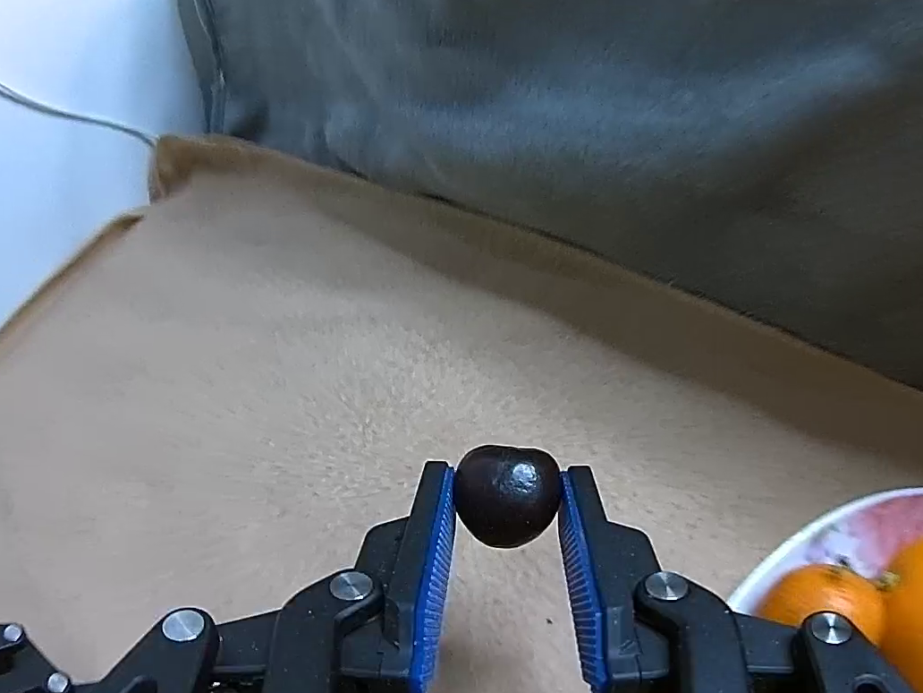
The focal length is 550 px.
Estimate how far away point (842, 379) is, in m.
0.186
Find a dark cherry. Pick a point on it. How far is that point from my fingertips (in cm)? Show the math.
Where the fingertips would meet: pixel (505, 493), depth ≈ 12.9 cm
Dark cherry: pixel (504, 506), depth ≈ 11.1 cm
Forward = object depth - fingertip depth = 11.1 - 12.9 = -1.8 cm
Right of the fingertips ≈ 0.0 cm
Down from the fingertips ≈ -0.2 cm
Straight-line distance = √(forward² + right² + down²) = √((-1.8)² + 0.0² + (-0.2)²) = 1.8 cm
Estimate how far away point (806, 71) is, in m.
0.126
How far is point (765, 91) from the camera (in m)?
0.137
